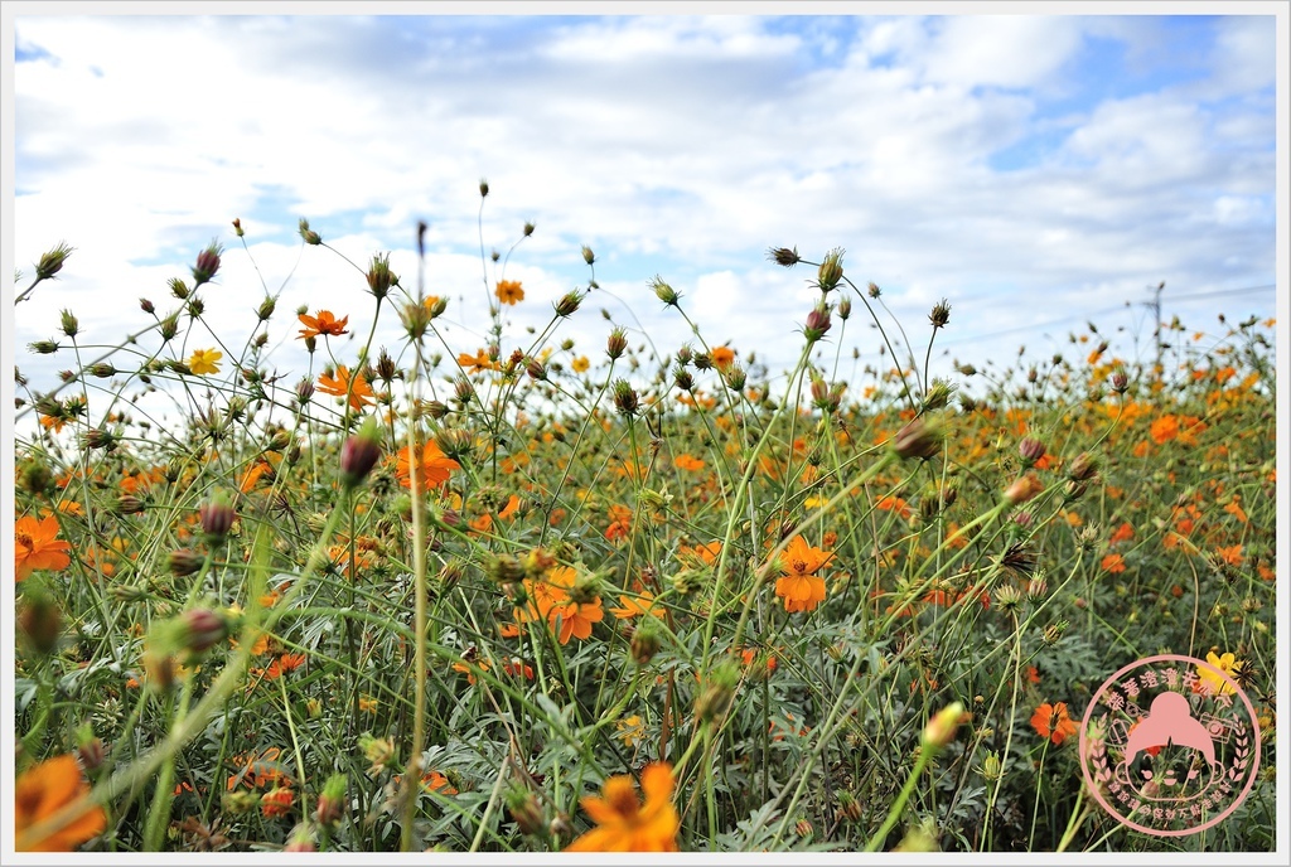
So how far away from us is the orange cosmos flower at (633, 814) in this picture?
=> 463 millimeters
